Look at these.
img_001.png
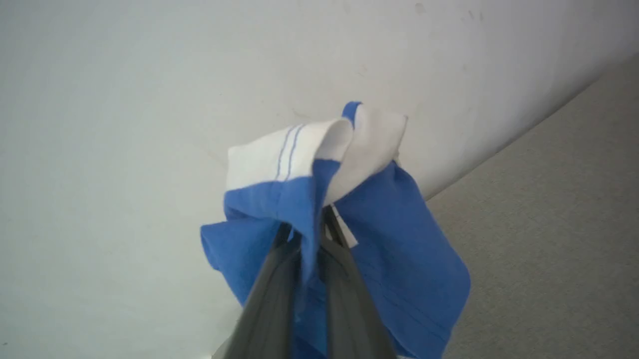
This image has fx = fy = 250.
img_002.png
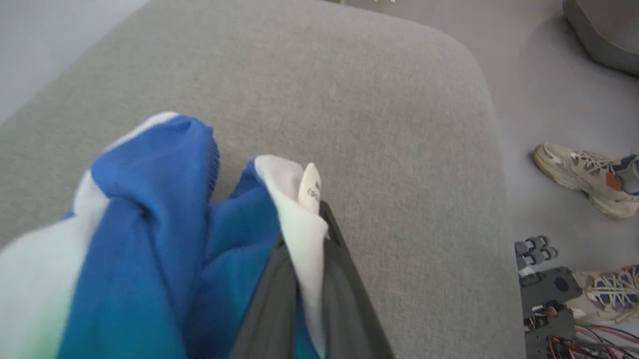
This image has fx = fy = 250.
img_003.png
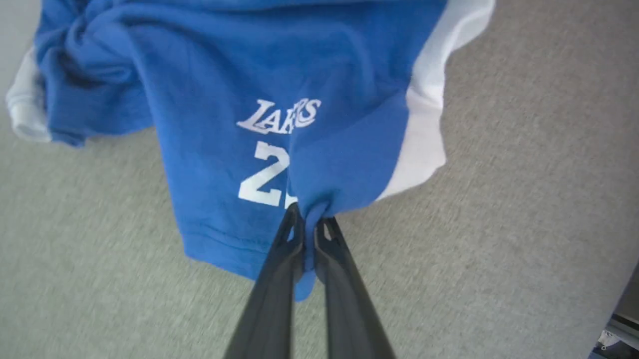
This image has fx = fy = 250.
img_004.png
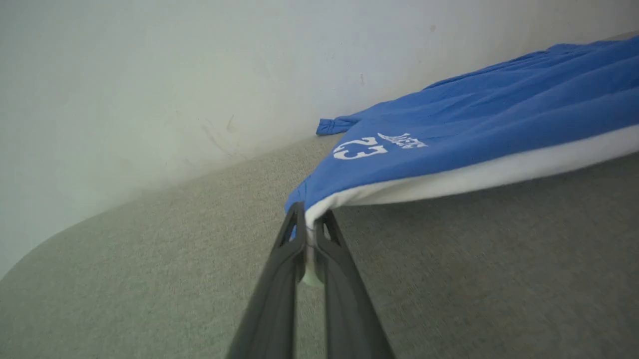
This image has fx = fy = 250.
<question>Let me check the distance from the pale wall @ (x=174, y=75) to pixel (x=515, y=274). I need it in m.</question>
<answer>0.387 m</answer>
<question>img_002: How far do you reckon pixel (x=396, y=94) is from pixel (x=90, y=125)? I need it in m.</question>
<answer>Close to 0.262 m.</answer>
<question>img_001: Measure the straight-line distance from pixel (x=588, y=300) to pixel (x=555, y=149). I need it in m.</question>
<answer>Best guess: 0.233 m.</answer>
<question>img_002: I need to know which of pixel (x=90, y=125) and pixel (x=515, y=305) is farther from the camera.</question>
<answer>It's pixel (x=90, y=125).</answer>
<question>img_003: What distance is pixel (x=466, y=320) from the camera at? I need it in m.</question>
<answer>About 0.135 m from the camera.</answer>
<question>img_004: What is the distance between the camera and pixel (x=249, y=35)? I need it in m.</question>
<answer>The depth is 0.299 m.</answer>
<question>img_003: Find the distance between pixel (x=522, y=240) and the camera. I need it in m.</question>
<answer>Somewhere near 0.135 m.</answer>
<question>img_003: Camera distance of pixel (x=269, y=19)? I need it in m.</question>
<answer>That's 0.123 m.</answer>
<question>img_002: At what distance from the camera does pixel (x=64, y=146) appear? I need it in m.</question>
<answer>Somewhere near 0.175 m.</answer>
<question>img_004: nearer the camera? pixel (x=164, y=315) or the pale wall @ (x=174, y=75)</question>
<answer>Pixel (x=164, y=315) is nearer the lens.</answer>
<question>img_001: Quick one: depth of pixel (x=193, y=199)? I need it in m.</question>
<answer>I'd say 0.343 m.</answer>
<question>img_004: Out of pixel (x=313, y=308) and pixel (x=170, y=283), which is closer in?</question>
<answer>Pixel (x=313, y=308), by the look of it.</answer>
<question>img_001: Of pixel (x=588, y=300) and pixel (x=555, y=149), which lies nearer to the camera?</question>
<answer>That's pixel (x=588, y=300).</answer>
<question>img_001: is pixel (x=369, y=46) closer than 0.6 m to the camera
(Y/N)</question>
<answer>Y</answer>
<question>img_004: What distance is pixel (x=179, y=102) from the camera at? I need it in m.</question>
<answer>It's roughly 0.325 m from the lens.</answer>
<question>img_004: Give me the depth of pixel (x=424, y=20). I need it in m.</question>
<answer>Pixel (x=424, y=20) sits about 0.351 m away.</answer>
